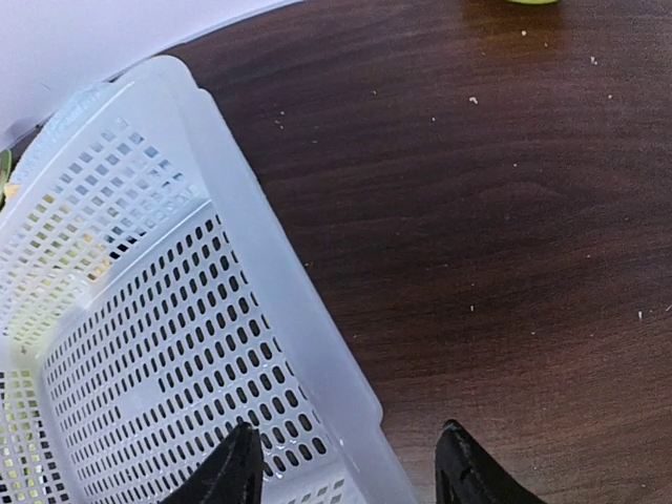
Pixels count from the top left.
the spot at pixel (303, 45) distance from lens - 26.7 centimetres
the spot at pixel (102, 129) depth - 16.6 centimetres
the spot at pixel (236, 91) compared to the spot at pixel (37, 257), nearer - The spot at pixel (37, 257)
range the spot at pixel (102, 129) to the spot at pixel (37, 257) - 11.9 centimetres
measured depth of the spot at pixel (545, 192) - 18.8 centimetres
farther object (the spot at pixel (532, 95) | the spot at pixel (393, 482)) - The spot at pixel (532, 95)
